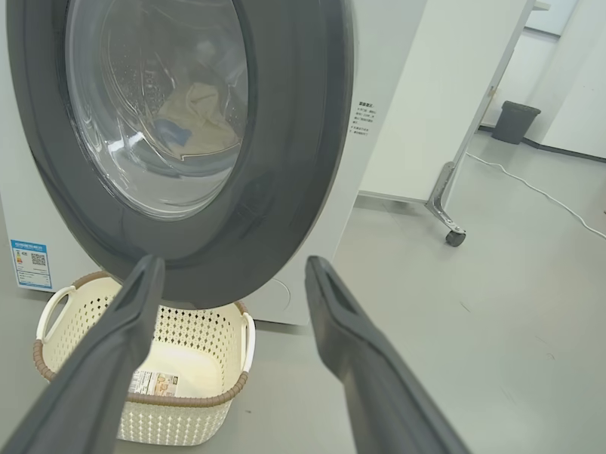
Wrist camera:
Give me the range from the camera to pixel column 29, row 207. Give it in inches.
I'd estimate 20.5 inches.
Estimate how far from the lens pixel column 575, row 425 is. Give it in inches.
Somewhere near 29.9 inches.
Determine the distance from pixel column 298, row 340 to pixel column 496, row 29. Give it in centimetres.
Estimated: 106.9 centimetres.
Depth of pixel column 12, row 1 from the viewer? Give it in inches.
About 13.5 inches from the camera.
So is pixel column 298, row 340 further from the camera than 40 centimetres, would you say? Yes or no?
yes
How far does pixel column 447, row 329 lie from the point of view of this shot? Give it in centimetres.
About 91.1 centimetres from the camera.
